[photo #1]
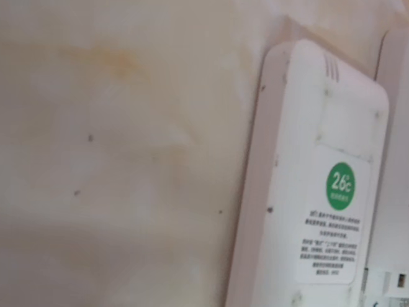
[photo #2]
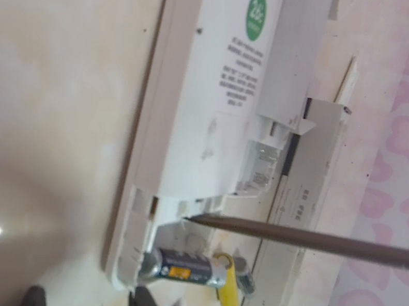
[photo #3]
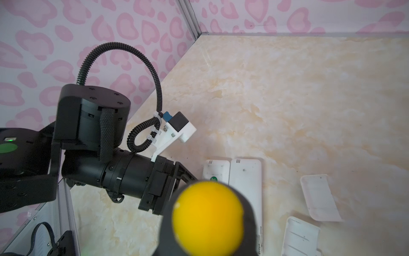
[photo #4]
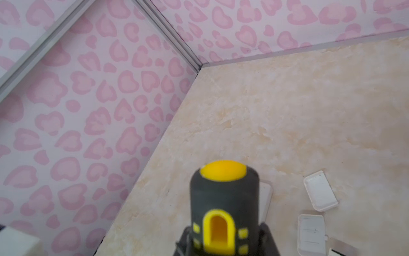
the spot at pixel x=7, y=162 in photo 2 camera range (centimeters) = 7
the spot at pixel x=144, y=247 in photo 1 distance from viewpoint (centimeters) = 12
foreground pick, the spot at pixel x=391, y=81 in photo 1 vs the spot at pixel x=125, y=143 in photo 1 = spot at pixel x=125, y=143 in photo 1
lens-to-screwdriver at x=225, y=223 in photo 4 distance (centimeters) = 7
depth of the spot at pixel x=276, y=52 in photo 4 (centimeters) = 62
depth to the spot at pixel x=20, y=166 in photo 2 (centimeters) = 7
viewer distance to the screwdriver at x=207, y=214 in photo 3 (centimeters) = 7
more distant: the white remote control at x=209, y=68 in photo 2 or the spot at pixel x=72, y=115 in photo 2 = white remote control at x=209, y=68 in photo 2
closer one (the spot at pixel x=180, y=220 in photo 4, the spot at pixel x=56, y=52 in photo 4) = spot at pixel x=180, y=220 in photo 4
